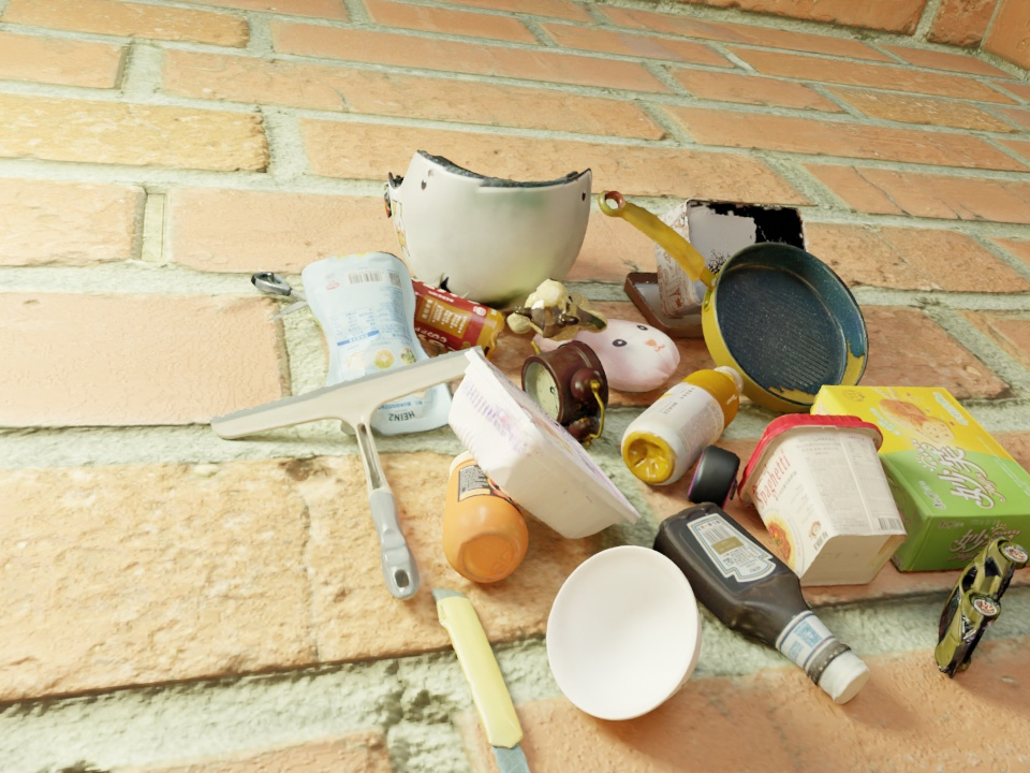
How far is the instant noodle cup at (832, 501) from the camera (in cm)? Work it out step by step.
Opposite edges: (821, 415), (821, 587)
Physical size ≈ 15.0 cm
Size in the image = 587 − 415 = 172 px
Focal length ≈ 980 px
Depth = focal length × physical size ÷ size in the image = 980 × 15.0 ÷ 172 = 85.5 cm
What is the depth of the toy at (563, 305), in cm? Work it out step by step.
Opposite edges: (509, 313), (605, 328)
Physical size ≈ 10.1 cm
Size in the image = √((605 − 509)² + (328 − 313)²) = 97 px
Depth = focal length × physical size ÷ size in the image = 980 × 10.1 ÷ 97 = 102.0 cm
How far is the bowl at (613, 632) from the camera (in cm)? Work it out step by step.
Opposite edges: (621, 546), (621, 721)
Physical size ≈ 12.4 cm
Size in the image = 721 − 546 = 175 px
Depth = focal length × physical size ÷ size in the image = 980 × 12.4 ÷ 175 = 69.4 cm
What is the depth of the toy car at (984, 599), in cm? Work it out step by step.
Opposite edges: (1009, 540), (939, 670)
Physical size ≈ 12.1 cm
Size in the image = √((1009 − 939)² + (670 − 540)²) = 148 px
Depth = focal length × physical size ÷ size in the image = 980 × 12.1 ÷ 148 = 80.1 cm
